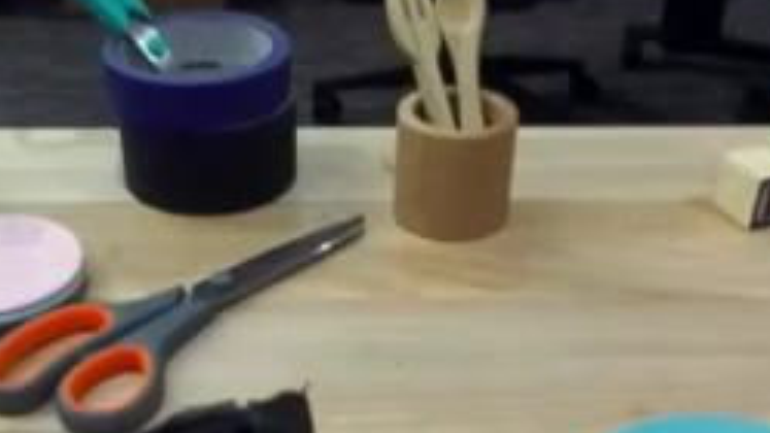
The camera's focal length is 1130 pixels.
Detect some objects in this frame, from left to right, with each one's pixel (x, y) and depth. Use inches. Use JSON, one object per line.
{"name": "blue tape roll", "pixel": [233, 69], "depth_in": 22.6}
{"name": "wooden cup", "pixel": [449, 184], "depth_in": 21.4}

